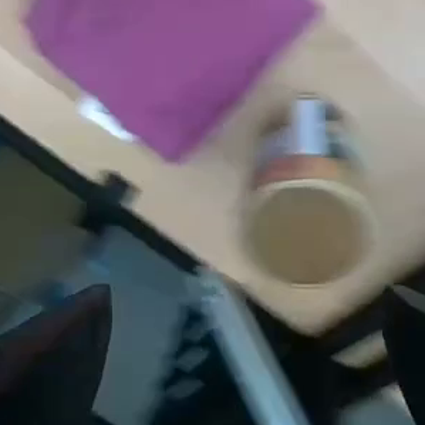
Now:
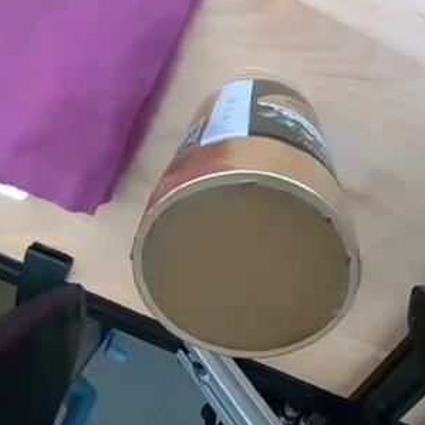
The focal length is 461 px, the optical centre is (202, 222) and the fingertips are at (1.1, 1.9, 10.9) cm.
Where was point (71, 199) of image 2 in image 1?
[171, 153]
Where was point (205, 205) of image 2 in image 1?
[297, 194]
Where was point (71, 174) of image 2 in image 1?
[177, 136]
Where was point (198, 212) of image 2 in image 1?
[292, 197]
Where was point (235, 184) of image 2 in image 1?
[317, 187]
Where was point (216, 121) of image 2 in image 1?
[302, 137]
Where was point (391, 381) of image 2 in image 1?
[346, 331]
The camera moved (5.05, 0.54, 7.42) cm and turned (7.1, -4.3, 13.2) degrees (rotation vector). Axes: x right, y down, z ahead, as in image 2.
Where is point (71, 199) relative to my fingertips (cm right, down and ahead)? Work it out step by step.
Match in image 1: (171, 153)
Lens distortion: small
With the camera's turn undone = (171, 153) rotated by (-7.1, 4.3, -13.2) degrees = (197, 215)
Disparity in x = 197 - 71 = 126 px
Pixels from centre = 197 - 202 = -5 px
Depth = (focal length * move right - pixels from centre * move ahead) / disparity = (461 * 5.05 - (-5) * 7.42) / 126 = (2328.05 - (-37.1)) / 126 = 2365.15 / 126 = 18.8 cm
Right of the camera = (x - centre x) * depth / focal length = (71 - 202) * 18.8 / 461 = -5.3 cm
Down from the camera = (y - centre y) * depth / focal length = (199 - 222) * 18.8 / 461 = -0.9 cm
From the fingertips = (right, down, depth) - fingertips = (-5.3, -0.9, 18.8) - (1.1, 1.9, 10.9) = (-6.4, -2.8, 7.9) cm
Between the fingers? no
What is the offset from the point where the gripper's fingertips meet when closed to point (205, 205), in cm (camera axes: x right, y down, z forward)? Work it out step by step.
Match in image 1: (297, 194)
Lens distortion: small
With the camera's turn undone = (297, 194) rotated by (-7.1, 4.3, -13.2) degrees = (331, 225)
Disparity in x = 331 - 205 = 126 px
Pixels from centre = 331 - 202 = 129 px
Depth = (focal length * move right - pixels from centre * move ahead) / disparity = (461 * 5.05 - 129 * 7.42) / 126 = (2328.05 - 957.18) / 126 = 1370.87 / 126 = 10.9 cm
Right of the camera = (x - centre x) * depth / focal length = (205 - 202) * 10.9 / 461 = 0.1 cm
Down from the camera = (y - centre y) * depth / focal length = (205 - 222) * 10.9 / 461 = -0.4 cm
From the fingertips = (right, down, depth) - fingertips = (0.1, -0.4, 10.9) - (1.1, 1.9, 10.9) = (-1.0, -2.3, 0.0) cm
Between the fingers? no
